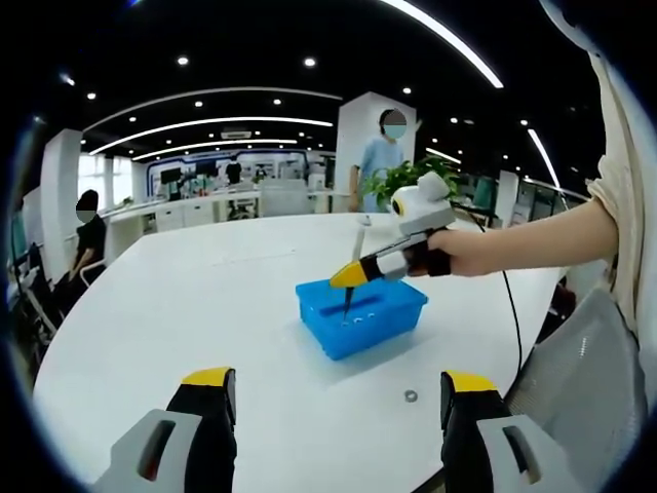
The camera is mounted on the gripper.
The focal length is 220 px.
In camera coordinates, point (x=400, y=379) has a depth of 9 inches.
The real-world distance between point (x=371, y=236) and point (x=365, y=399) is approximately 27 inches.
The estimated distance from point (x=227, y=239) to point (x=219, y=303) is 17 inches.
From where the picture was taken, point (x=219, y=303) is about 13 inches away.
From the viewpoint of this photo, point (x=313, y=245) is 26 inches away.
